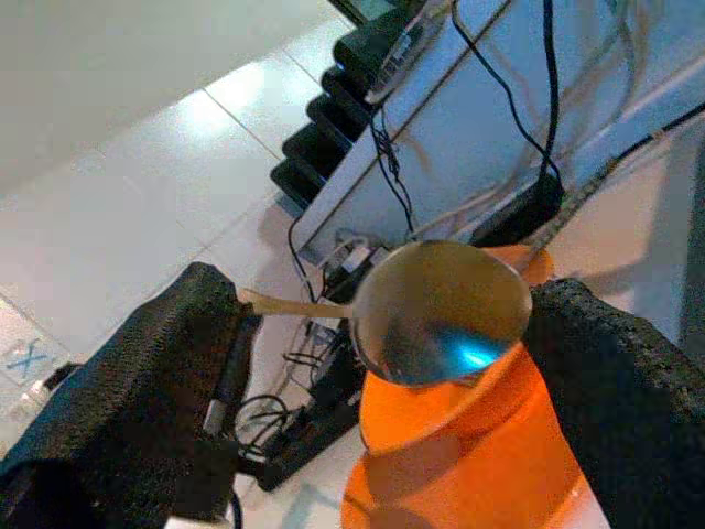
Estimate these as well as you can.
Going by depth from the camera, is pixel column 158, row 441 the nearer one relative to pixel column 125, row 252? Yes.
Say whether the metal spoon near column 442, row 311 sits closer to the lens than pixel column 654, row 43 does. Yes.
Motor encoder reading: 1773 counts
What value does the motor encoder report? 1773 counts
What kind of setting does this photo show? It is an indoor space with a pale tiled floor and cables along a wall or panel.
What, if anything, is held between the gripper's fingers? A shiny metal spoon
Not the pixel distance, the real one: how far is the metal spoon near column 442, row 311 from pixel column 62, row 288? Roughly 0.799m.
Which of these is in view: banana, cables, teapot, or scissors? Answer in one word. Cables
